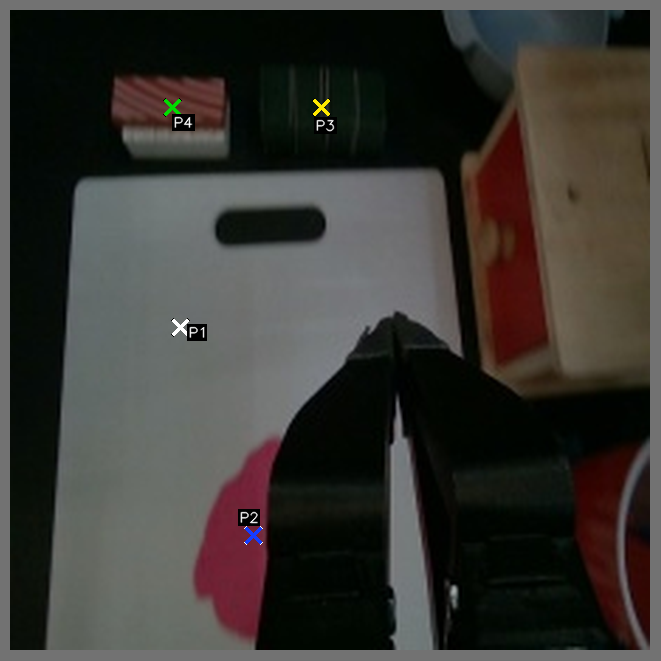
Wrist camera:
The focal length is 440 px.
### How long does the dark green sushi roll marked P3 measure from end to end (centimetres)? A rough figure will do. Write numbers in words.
ten centimetres

